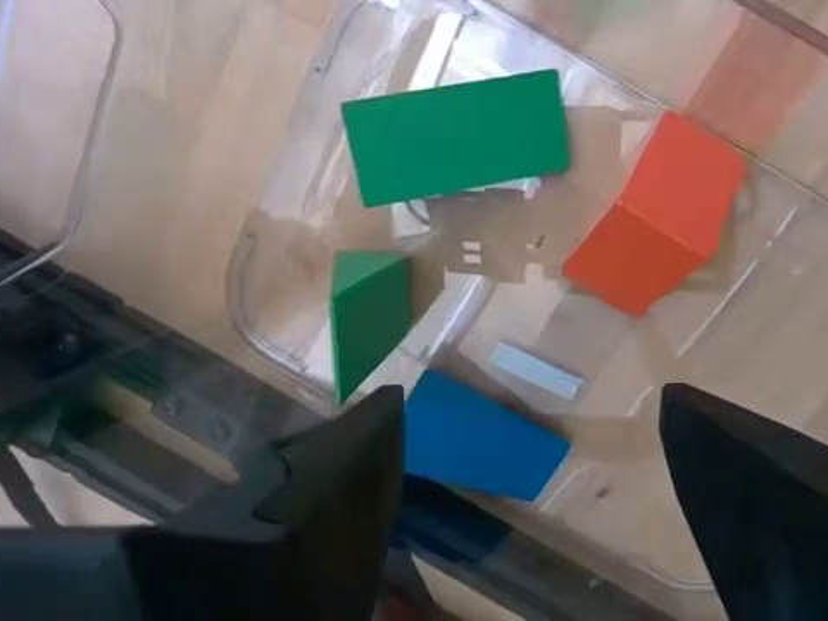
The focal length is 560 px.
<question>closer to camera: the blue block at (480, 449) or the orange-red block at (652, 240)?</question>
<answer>The orange-red block.</answer>
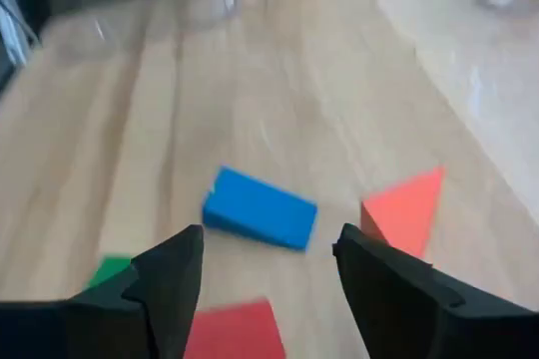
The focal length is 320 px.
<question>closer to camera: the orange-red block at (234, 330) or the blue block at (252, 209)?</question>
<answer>The orange-red block.</answer>
